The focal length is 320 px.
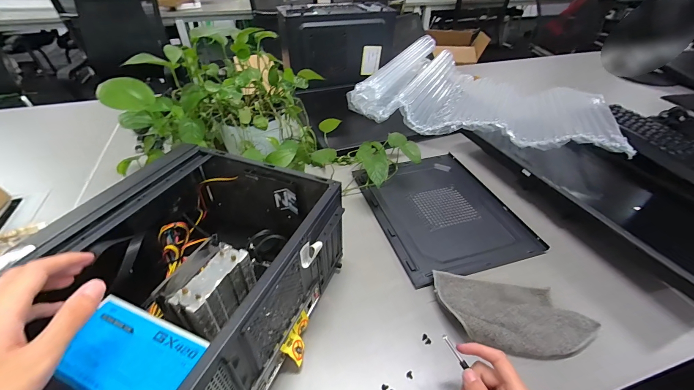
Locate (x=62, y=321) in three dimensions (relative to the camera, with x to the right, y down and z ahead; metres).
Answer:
(-0.202, 0.090, 0.224)

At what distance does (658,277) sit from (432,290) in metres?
0.36

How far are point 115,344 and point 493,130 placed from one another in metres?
0.79

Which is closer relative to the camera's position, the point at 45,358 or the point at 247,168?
the point at 45,358

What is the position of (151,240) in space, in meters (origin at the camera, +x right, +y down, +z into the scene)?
(-0.289, 0.068, 0.467)

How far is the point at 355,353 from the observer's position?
0.44 metres

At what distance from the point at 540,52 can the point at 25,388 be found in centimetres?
228.0

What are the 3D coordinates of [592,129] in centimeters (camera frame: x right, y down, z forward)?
(58.0, -15.5, 74.7)

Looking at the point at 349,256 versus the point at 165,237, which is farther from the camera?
the point at 349,256

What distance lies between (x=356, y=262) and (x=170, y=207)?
314 millimetres

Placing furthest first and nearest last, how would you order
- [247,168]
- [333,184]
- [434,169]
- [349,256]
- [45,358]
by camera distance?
[434,169] → [349,256] → [247,168] → [333,184] → [45,358]

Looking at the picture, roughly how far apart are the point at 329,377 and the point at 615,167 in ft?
2.48

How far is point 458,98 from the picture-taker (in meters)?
1.01

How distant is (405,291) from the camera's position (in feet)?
1.68

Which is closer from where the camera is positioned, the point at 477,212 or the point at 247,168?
the point at 247,168

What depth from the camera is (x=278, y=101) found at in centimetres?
68.5

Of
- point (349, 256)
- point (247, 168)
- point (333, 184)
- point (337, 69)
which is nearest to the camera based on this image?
point (333, 184)

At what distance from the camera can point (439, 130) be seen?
83.1cm

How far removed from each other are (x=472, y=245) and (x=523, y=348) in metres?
0.20

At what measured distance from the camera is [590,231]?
1.850 ft

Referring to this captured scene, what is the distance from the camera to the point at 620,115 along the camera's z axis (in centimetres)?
84.7

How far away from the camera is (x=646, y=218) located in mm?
771

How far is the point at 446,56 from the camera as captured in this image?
3.564 feet
